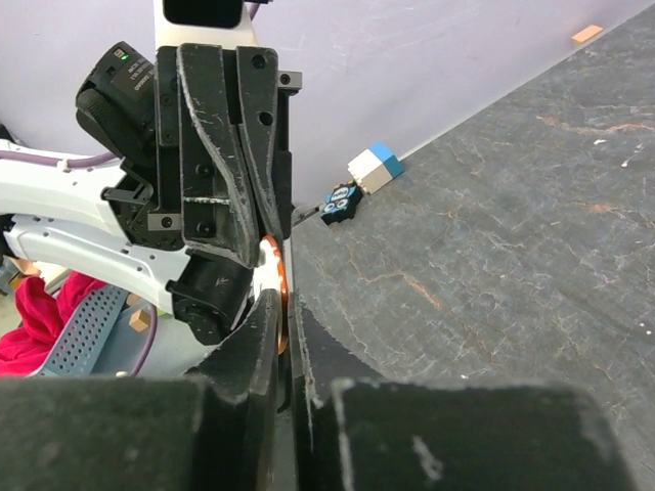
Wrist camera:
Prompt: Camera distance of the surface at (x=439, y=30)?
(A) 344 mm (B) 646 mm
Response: (B)

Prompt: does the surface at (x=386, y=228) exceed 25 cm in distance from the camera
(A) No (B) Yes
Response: (B)

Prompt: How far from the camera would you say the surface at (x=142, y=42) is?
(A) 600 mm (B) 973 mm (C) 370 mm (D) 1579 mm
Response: (A)

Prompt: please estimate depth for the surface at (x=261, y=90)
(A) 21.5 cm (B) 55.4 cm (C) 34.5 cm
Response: (A)

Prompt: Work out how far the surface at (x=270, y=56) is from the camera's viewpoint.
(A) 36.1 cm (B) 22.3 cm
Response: (B)

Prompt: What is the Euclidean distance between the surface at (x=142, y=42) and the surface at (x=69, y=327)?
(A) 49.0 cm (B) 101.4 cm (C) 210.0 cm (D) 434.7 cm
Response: (A)

